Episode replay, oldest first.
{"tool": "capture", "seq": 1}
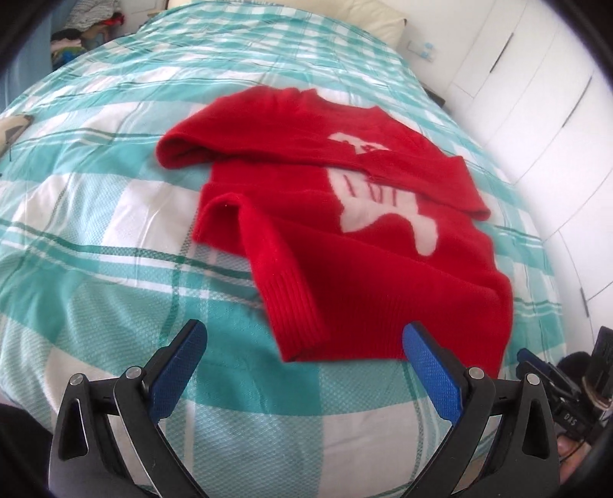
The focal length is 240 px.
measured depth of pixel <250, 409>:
10.5 cm.
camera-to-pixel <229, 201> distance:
15.1 cm.
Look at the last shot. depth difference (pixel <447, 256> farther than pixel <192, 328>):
12.2 cm.
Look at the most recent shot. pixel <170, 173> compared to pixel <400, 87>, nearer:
Pixel <170, 173>.
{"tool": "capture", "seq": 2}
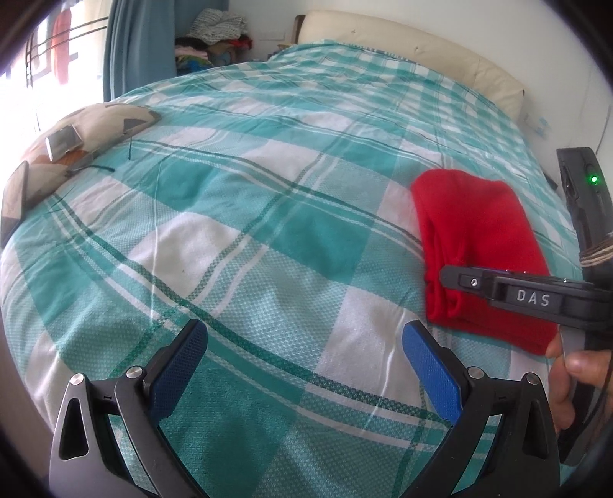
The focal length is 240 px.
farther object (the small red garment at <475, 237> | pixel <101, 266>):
The small red garment at <475, 237>.
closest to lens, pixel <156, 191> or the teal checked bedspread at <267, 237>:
The teal checked bedspread at <267, 237>.
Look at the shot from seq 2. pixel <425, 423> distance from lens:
10.2 cm.
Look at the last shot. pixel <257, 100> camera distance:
43.1 cm.
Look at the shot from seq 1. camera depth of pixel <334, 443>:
10.2 cm.
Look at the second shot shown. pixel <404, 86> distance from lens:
92.1 cm.
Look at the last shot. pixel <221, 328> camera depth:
13.7 cm.
